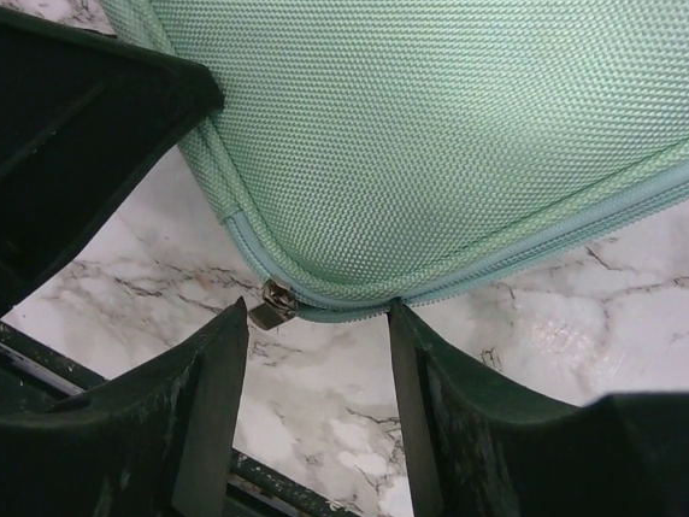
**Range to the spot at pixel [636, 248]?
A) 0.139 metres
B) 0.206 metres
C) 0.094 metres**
B

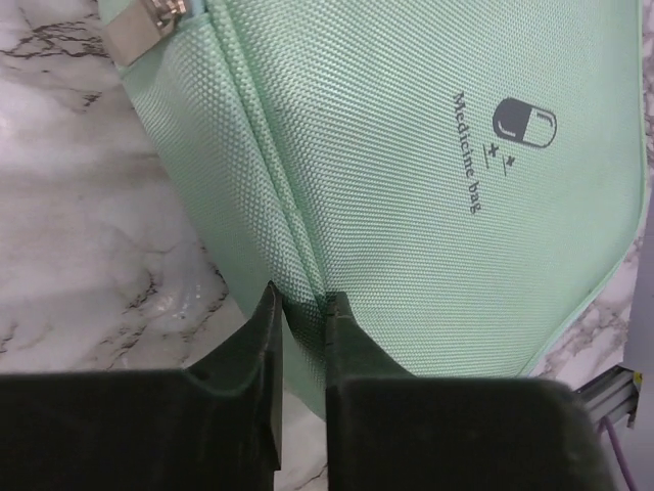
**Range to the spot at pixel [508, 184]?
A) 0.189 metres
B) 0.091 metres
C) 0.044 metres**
A

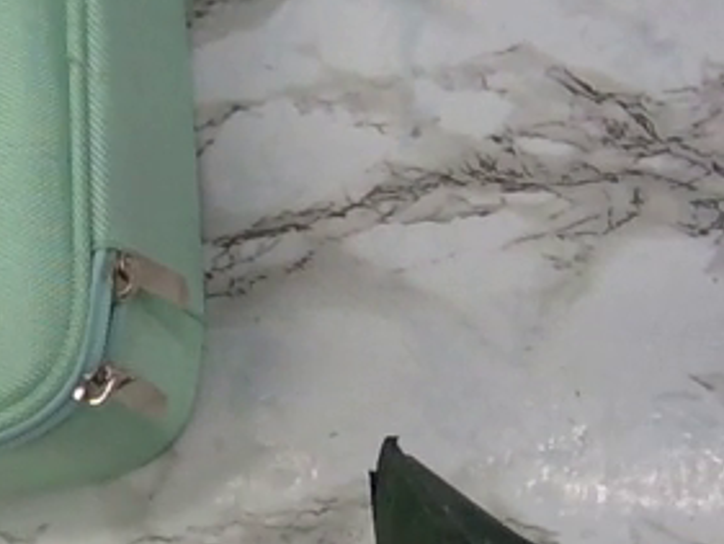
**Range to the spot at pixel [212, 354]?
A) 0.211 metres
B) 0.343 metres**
B

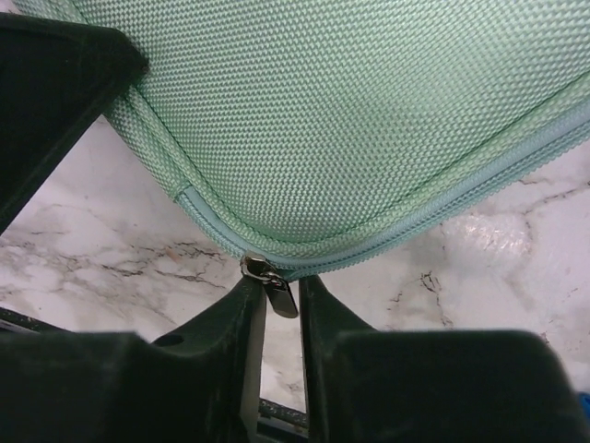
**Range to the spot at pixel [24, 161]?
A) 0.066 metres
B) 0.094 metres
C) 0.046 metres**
B

